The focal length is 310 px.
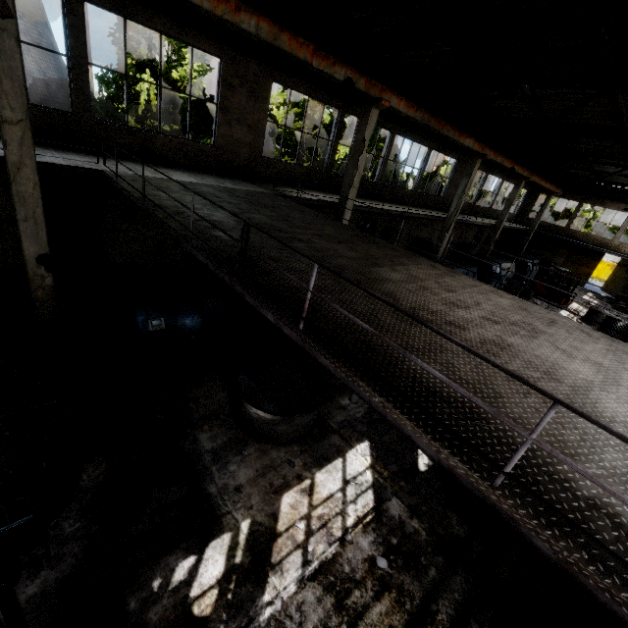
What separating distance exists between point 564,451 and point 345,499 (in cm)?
460

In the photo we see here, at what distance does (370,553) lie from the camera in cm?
519

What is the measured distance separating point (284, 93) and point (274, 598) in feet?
85.4

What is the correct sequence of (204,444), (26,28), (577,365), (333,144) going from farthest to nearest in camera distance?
(26,28), (333,144), (204,444), (577,365)

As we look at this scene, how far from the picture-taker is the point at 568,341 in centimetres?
438

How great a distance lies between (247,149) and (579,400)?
12.7 m

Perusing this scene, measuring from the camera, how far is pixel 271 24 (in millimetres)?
7977

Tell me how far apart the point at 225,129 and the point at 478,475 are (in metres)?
12.8

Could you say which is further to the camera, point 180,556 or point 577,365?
point 180,556

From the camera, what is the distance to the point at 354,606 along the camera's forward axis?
4.52m

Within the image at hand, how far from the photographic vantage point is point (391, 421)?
7.97ft

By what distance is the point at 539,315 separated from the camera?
17.0 ft

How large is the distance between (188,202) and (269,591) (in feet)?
22.7

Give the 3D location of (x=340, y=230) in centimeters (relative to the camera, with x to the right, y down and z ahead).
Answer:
(64, -207, 776)

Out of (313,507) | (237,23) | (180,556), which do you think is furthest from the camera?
(237,23)

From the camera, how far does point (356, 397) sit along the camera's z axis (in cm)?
861

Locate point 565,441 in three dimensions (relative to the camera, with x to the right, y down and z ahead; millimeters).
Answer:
(1908, 964, 2381)

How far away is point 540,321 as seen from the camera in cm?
492

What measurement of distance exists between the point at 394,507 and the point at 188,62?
61.7 ft

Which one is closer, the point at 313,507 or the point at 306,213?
the point at 313,507

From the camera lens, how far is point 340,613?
4.41m

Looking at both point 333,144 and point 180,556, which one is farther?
point 333,144

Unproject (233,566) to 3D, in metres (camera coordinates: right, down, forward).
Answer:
(-1.19, 3.70, 4.60)
